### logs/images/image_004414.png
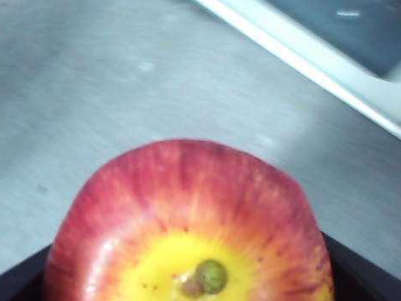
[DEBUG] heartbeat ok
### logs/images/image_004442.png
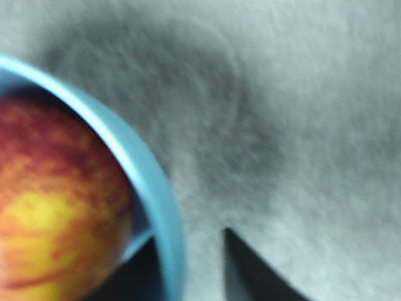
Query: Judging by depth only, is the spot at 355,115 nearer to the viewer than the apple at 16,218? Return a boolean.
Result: false
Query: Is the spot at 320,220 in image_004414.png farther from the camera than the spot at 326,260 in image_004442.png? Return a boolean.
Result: true
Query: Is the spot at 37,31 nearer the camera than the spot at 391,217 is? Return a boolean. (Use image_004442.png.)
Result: false
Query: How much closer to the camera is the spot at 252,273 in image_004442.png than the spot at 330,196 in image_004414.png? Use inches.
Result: 8.4 in
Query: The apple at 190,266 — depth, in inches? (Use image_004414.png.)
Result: around 3.1 in
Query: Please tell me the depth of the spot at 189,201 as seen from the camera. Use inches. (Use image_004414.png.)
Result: around 3.1 in
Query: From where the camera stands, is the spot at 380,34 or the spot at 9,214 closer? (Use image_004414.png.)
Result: the spot at 380,34
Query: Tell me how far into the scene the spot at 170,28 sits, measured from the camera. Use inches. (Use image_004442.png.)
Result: around 5.4 in
